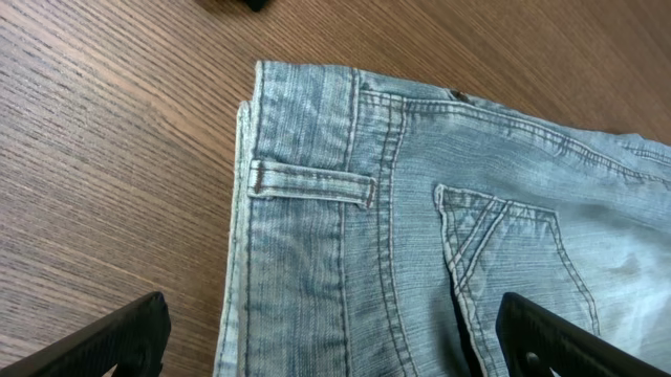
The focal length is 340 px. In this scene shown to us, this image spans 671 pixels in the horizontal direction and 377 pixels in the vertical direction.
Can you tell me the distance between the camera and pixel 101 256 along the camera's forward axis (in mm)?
133

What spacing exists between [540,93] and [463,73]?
0.068 meters

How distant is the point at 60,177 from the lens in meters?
0.129

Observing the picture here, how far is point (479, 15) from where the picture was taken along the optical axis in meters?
0.212

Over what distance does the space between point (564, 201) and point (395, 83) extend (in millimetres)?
157

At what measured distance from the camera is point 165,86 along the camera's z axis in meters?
0.144

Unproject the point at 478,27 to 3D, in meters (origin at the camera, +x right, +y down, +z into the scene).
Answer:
(0.090, -0.101, 0.212)

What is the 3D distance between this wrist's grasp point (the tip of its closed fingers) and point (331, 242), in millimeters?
73

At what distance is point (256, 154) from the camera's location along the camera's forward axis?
0.509 ft

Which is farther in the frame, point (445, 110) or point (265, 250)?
point (445, 110)

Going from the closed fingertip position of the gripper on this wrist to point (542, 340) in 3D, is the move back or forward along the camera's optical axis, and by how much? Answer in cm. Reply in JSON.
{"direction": "back", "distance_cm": 2.0}

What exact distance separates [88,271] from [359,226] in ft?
0.386

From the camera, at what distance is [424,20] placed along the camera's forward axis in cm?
19.6

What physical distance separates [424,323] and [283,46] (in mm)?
163

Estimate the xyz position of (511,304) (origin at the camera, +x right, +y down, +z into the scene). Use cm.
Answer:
(4.6, 3.0, 8.9)

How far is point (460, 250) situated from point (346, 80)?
0.119 meters

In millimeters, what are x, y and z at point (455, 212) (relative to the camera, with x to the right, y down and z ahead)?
(71, 14, 203)

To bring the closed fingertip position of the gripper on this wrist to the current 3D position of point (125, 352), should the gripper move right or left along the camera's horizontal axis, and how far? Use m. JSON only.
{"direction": "left", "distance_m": 0.047}

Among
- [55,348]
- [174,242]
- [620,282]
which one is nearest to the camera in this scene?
[55,348]

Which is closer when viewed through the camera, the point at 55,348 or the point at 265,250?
the point at 55,348

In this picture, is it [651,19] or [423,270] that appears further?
[651,19]

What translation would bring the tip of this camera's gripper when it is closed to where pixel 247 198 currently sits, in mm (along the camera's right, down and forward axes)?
(-39, -30, 58)

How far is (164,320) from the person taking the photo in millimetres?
94

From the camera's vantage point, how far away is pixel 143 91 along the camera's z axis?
0.140 metres

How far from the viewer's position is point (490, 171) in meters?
0.211

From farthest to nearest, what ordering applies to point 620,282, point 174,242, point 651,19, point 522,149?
1. point 651,19
2. point 620,282
3. point 522,149
4. point 174,242
